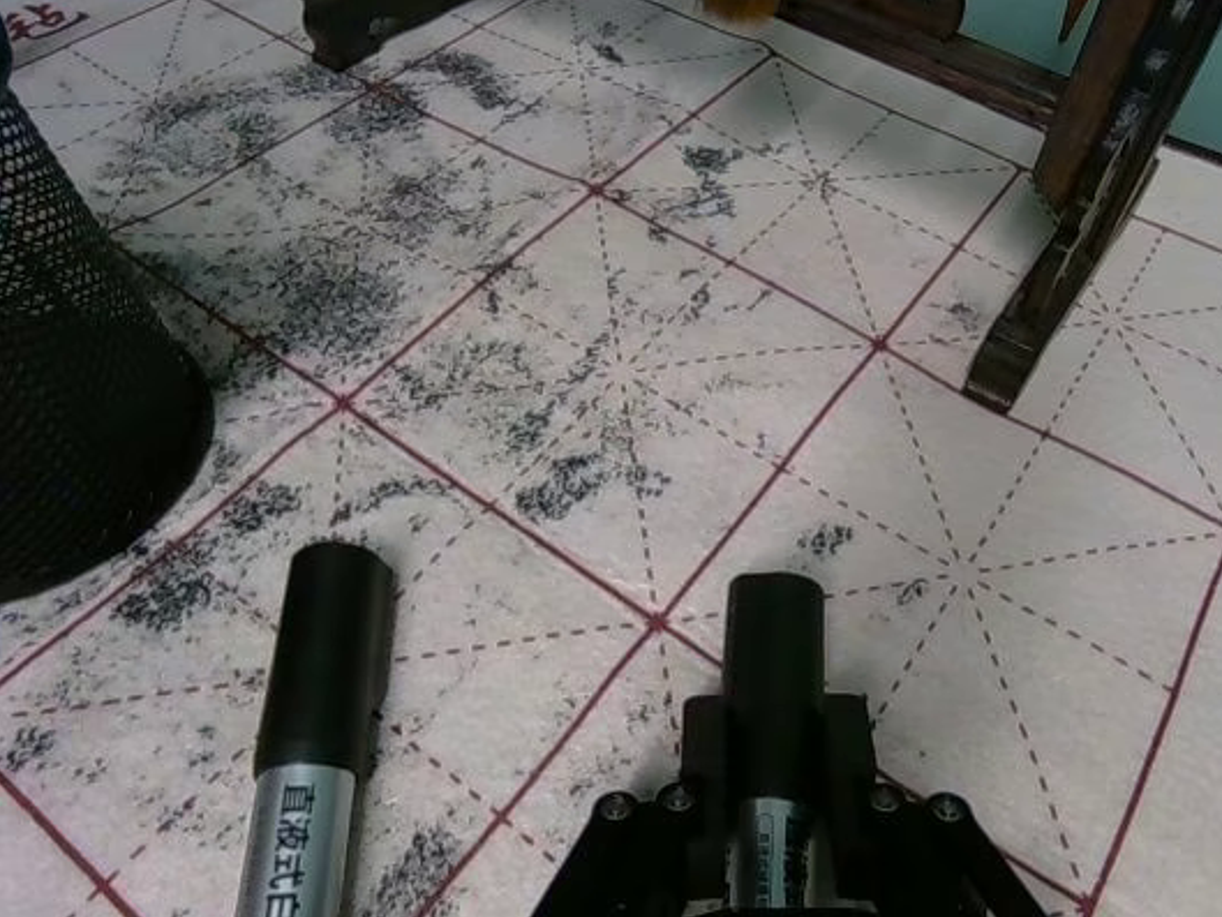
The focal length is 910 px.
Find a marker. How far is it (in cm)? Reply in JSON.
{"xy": [329, 668], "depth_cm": 17.1}
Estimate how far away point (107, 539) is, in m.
0.197
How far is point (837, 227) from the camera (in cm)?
27.5
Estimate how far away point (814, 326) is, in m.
0.250
